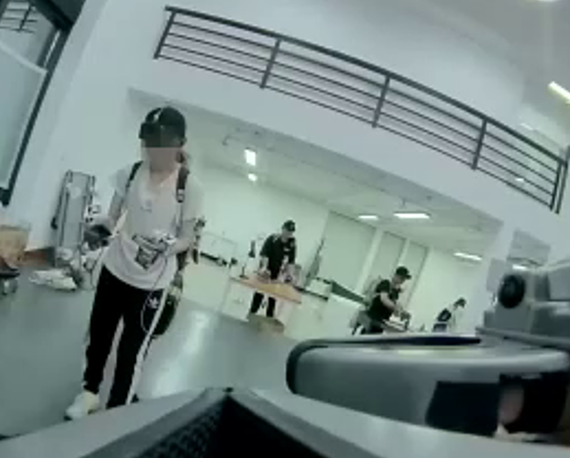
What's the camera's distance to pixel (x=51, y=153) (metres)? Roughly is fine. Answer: 2.79 m from the camera.
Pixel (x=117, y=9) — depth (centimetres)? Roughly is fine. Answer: About 293 cm.
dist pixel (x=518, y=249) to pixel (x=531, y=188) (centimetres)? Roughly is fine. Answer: I'd say 93 cm.
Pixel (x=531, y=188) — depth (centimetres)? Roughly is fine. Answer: About 452 cm from the camera.
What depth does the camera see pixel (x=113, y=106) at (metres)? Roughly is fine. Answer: It's roughly 3.65 m from the lens.
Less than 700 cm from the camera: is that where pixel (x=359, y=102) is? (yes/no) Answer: Yes.
